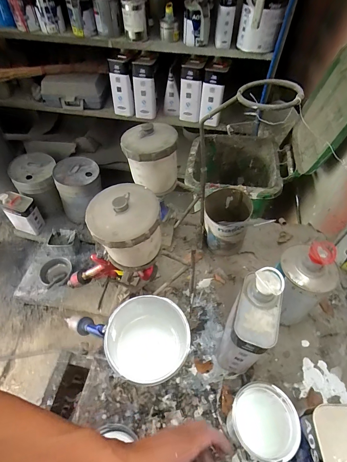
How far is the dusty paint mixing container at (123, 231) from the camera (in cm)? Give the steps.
Edges: (123, 183), (123, 269)
Physical span ~ 13.2 cm
Apparent span = 269 - 183 = 86 px
Focal length ~ 260 px
Depth = focal length * physical span / apparent span = 260 * 13.2 / 86 = 39.9 cm
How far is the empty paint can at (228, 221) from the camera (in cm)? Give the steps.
Edges: (227, 187), (227, 255)
Physical span ~ 16.1 cm
Apparent span = 255 - 187 = 68 px
Depth = focal length * physical span / apparent span = 260 * 16.1 / 68 = 61.6 cm
